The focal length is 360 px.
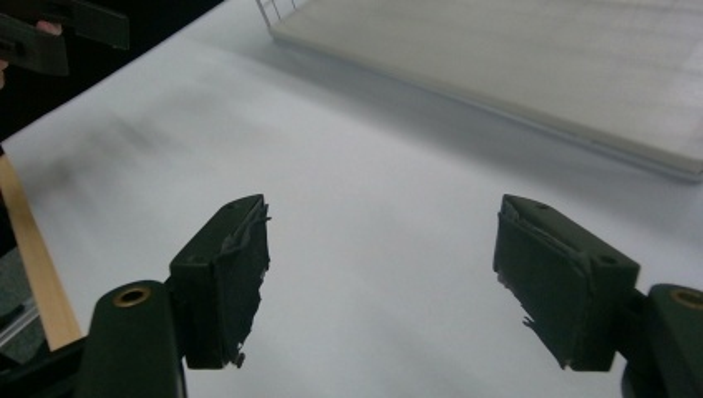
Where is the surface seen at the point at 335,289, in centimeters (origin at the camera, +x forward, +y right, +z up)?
(21.4, -0.9, -5.4)

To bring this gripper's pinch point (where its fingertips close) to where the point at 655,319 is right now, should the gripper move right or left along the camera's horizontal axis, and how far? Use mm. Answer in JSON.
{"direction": "right", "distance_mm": 42}

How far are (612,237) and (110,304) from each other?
222 mm

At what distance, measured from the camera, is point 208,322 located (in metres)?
0.069

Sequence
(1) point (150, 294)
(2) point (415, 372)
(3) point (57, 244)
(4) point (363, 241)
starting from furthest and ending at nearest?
(3) point (57, 244), (4) point (363, 241), (2) point (415, 372), (1) point (150, 294)

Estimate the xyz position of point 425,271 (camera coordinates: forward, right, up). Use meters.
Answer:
(0.207, 0.043, -0.042)

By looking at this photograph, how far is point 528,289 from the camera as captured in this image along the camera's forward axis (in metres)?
0.083

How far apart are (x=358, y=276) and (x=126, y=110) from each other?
340mm

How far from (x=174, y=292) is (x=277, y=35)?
393mm

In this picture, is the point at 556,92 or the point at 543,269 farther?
the point at 556,92

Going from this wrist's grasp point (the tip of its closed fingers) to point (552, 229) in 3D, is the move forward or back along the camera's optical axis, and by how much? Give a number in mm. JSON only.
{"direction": "back", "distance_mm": 35}

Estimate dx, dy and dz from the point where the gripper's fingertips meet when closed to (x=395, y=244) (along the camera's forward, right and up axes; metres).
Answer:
(0.109, 0.018, -0.022)

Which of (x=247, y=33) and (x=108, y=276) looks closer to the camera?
(x=108, y=276)

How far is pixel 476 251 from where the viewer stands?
0.206m

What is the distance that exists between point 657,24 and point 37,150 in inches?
23.11

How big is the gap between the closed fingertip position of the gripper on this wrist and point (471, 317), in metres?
0.107

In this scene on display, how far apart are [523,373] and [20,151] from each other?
20.49 inches

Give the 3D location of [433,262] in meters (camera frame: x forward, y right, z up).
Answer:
(0.209, 0.048, -0.037)

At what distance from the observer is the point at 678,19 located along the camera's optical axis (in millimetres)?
261

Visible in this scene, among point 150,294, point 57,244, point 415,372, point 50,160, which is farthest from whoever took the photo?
point 50,160

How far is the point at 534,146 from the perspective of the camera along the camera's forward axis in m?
0.237

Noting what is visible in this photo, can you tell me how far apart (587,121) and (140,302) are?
260mm

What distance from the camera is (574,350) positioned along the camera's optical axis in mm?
69

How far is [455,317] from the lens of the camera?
18.8 centimetres

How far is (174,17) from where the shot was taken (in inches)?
22.12

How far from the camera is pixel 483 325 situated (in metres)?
0.183

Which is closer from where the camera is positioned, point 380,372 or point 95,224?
point 380,372
